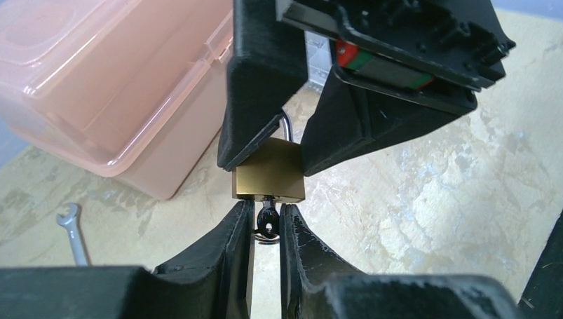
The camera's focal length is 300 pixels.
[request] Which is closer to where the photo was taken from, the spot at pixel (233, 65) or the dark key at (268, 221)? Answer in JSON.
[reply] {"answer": "spot at pixel (233, 65)"}
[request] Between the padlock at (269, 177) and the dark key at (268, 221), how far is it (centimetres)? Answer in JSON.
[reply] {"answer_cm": 2.1}
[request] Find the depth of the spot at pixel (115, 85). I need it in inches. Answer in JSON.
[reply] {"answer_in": 11.3}
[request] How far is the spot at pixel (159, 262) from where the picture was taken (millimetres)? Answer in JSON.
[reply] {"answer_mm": 359}
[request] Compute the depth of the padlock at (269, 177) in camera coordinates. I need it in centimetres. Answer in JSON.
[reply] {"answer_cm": 13.9}
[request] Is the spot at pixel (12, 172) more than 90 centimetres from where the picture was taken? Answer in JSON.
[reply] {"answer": false}
